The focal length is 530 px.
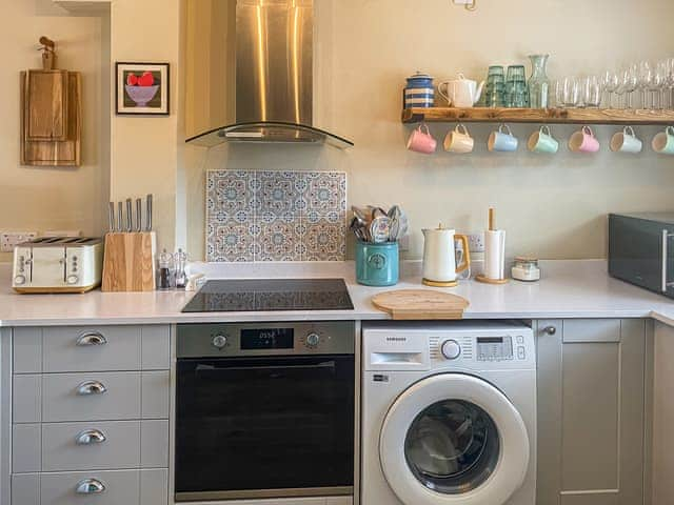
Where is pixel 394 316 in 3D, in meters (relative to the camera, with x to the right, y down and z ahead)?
(0.20, 0.22, 1.83)

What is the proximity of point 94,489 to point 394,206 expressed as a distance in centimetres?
160

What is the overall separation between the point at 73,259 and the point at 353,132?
4.30ft

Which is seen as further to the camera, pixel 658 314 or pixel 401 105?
pixel 401 105

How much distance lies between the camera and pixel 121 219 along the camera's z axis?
7.31 ft

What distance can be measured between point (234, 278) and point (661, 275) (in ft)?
5.85

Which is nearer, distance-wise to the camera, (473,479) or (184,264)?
(473,479)

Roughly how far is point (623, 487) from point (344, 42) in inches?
84.5

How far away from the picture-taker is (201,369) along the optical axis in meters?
1.79

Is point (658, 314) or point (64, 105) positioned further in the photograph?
point (64, 105)

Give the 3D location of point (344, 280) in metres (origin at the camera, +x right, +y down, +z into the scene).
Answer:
(0.04, 0.13, 2.43)

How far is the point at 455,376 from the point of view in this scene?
1773 millimetres

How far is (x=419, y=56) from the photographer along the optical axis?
8.18 ft

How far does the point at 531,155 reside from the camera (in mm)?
2549

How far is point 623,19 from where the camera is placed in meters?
2.54

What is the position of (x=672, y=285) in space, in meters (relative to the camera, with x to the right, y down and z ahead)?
(1.28, 0.13, 2.04)

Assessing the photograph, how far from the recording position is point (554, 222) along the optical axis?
2576 mm

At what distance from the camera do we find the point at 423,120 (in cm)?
239

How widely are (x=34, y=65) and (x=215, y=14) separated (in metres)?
0.82

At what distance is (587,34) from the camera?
2533 mm

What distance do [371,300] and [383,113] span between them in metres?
0.96
